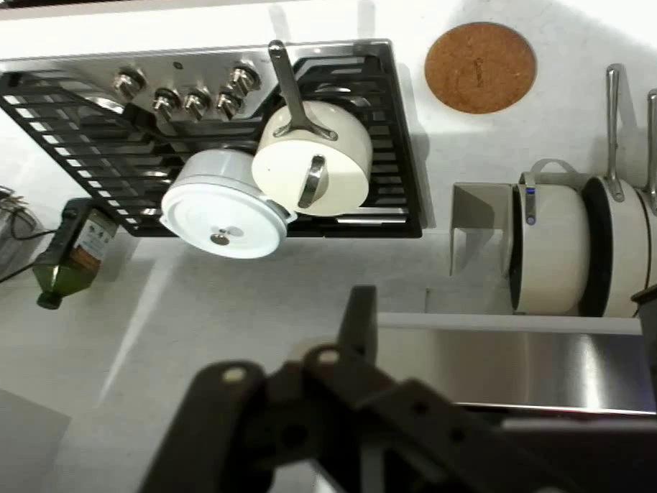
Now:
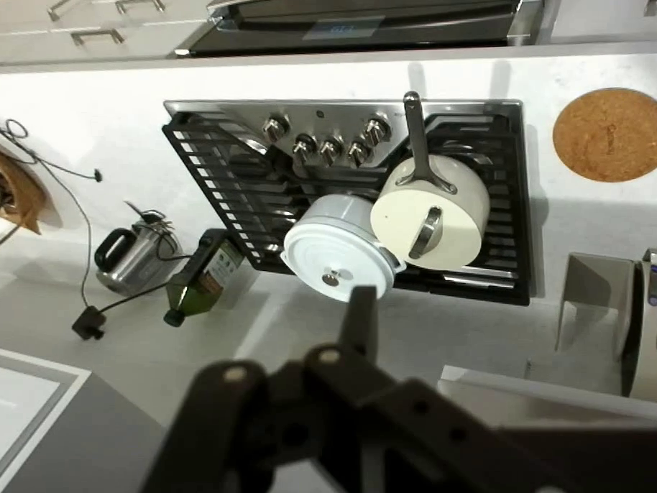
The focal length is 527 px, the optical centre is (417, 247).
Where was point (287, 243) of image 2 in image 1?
[166, 206]
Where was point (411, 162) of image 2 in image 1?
[286, 110]
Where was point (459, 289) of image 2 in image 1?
[353, 230]
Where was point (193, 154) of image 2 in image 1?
[34, 120]
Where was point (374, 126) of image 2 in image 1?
[240, 74]
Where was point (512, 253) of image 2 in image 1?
[400, 190]
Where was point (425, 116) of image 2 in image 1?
[294, 61]
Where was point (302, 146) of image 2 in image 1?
[163, 101]
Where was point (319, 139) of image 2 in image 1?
[182, 92]
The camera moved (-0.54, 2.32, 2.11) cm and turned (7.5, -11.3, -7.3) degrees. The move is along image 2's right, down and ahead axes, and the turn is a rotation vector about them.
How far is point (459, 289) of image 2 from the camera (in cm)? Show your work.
In image 1: (353, 230)
Lens distortion: small
Corrected for the turn = (353, 230) rotated by (-7.5, 11.3, 7.3) degrees = (455, 298)
Parallax in y = 298 − 289 = 9 px, too small to triangulate
Depth by eye ≈ 122.4 cm
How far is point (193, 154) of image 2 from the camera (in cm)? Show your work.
In image 1: (34, 120)
Lens distortion: small
Corrected for the turn = (34, 120) rotated by (-7.5, 11.3, 7.3) degrees = (193, 166)
Parallax in y = 166 − 154 = 12 px
Pixels from centre = 166 − 247 = -81 px
Depth = (focal length × move down − pixels from centre × move ahead) ÷ parallax = (527 × 2.32 − (-81) × 2.11) ÷ 12 = (1222.64 − (-170.91)) ÷ 12 = 1393.55 ÷ 12 = 116.1 cm
